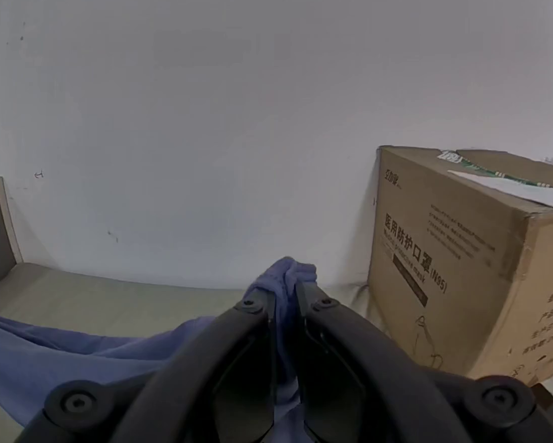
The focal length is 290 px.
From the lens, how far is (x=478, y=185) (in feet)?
1.343

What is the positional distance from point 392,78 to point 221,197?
0.660m

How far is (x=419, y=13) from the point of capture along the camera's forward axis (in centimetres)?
66.0

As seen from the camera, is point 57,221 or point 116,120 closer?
point 116,120

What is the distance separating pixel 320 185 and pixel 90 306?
874 mm

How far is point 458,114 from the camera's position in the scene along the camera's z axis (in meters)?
0.792

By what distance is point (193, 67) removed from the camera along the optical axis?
0.741 meters

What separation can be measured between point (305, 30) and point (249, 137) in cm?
36.6

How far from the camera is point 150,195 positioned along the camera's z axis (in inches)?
35.27

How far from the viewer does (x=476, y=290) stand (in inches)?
15.63

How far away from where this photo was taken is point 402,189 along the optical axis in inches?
27.68

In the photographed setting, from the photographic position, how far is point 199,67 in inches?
29.22

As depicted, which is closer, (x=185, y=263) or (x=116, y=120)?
(x=116, y=120)

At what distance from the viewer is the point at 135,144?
830mm

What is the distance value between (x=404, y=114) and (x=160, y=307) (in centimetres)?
100.1

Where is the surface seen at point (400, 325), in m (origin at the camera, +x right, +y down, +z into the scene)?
(0.326, 0.294, 0.705)

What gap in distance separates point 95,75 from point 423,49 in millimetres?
1089

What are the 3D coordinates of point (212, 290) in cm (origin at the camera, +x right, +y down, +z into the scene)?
(-22.5, 24.9, 98.8)

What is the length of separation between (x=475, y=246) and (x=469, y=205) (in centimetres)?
7.1

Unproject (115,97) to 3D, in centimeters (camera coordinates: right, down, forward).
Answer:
(-52.9, -37.3, 77.0)
